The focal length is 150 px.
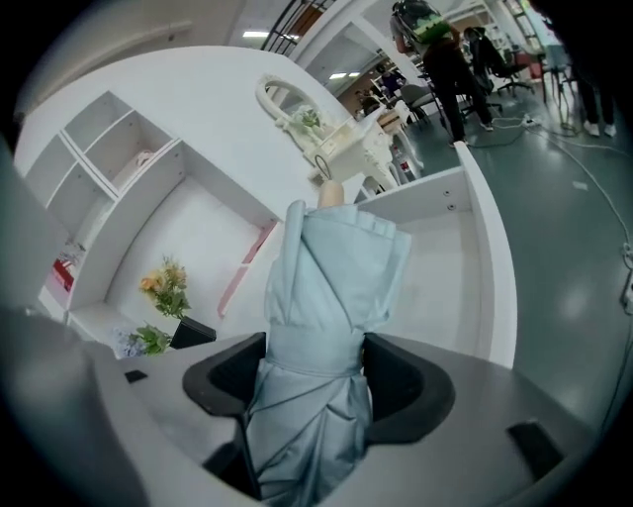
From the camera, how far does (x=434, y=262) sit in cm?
19.8

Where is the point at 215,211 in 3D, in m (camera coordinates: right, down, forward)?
(-0.475, -0.224, 0.607)

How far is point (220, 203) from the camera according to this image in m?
0.619

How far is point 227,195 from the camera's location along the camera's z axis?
21.55 inches

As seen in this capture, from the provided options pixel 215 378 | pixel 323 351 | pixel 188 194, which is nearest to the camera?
pixel 215 378

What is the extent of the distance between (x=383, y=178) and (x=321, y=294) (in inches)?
33.29

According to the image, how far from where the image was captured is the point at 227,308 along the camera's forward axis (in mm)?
438

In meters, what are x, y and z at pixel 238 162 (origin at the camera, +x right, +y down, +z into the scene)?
(-0.411, -0.511, 0.662)

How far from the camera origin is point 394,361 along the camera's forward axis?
2.56 inches

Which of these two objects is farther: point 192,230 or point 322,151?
point 322,151

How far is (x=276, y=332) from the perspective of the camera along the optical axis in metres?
0.085

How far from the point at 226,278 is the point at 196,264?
0.480ft

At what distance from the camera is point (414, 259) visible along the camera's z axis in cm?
22.9

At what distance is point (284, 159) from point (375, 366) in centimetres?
104.4

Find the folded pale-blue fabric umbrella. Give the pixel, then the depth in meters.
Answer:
(331, 266), 0.085 meters

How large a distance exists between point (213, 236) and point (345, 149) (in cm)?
78.8

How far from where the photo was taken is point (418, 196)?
0.735 feet

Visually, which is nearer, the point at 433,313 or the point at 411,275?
the point at 433,313
